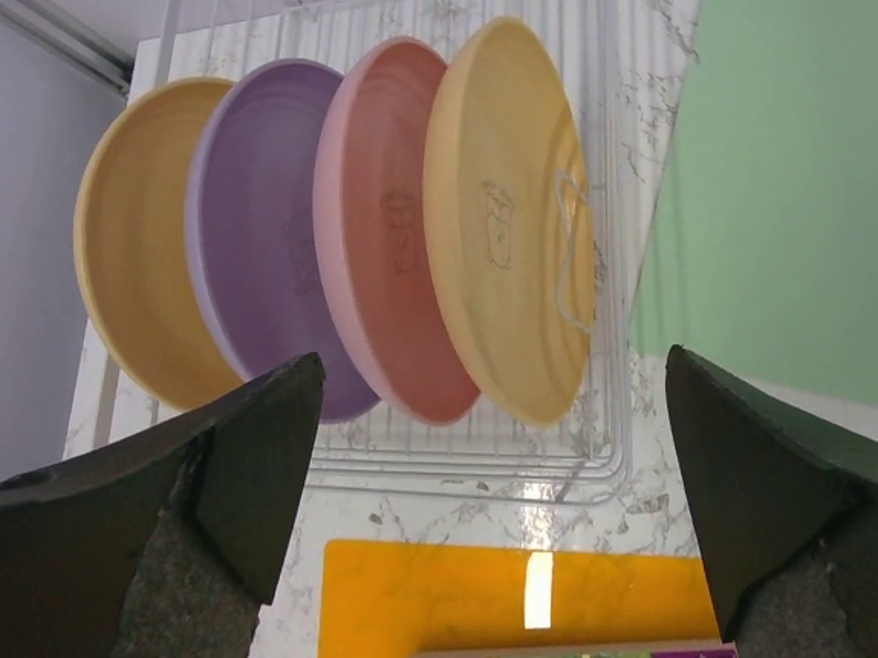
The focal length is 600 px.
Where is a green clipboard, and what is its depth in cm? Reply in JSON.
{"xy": [814, 248], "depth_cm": 36.6}
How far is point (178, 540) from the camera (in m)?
0.083
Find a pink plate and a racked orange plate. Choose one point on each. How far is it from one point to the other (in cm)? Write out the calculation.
Pink plate: at (369, 228), depth ≈ 26.1 cm
Racked orange plate: at (130, 263), depth ≈ 31.7 cm
Difference across the image ≈ 14.1 cm
Depth difference = 31.7 - 26.1 = 5.6 cm
Total distance = sqrt(difference across the image^2 + depth difference^2) = sqrt(14.1^2 + 5.6^2) = 15.2 cm
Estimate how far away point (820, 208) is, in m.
0.370
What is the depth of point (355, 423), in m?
0.425
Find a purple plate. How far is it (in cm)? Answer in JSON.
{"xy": [250, 184], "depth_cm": 30.3}
